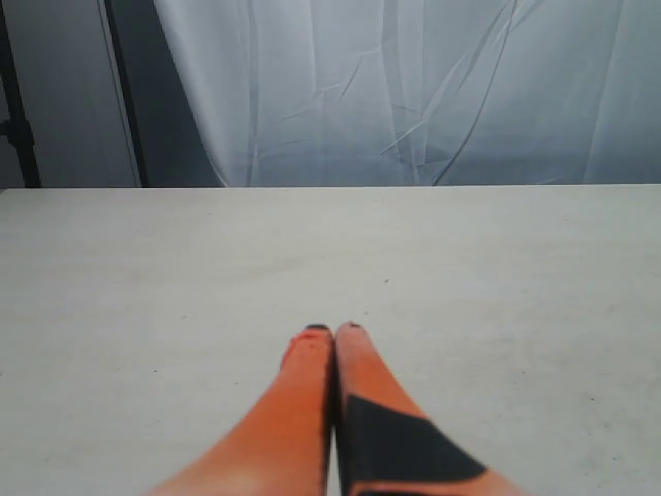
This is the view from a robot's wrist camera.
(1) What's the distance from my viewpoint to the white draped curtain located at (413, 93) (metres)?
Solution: 0.73 metres
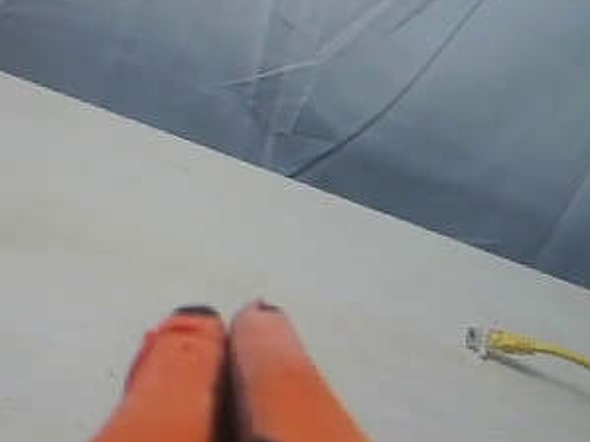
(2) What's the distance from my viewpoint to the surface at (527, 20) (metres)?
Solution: 0.77 metres
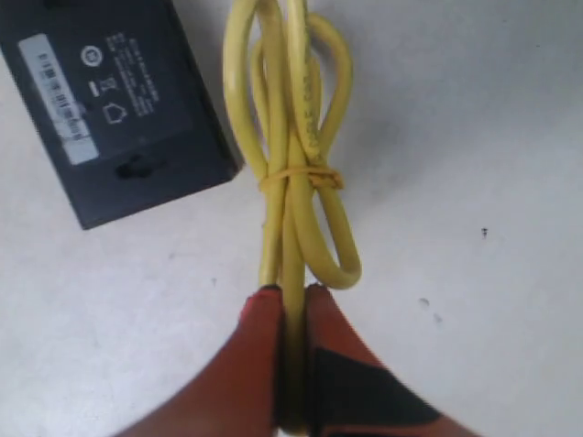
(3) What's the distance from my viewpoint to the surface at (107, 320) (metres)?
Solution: 0.18 metres
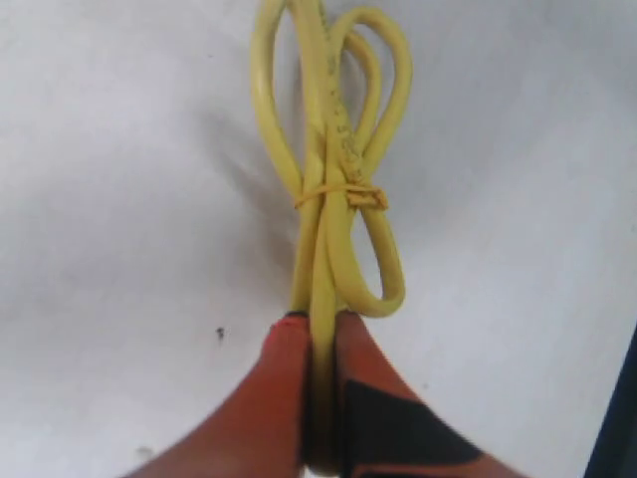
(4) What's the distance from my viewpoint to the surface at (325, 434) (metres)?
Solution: 0.10 metres
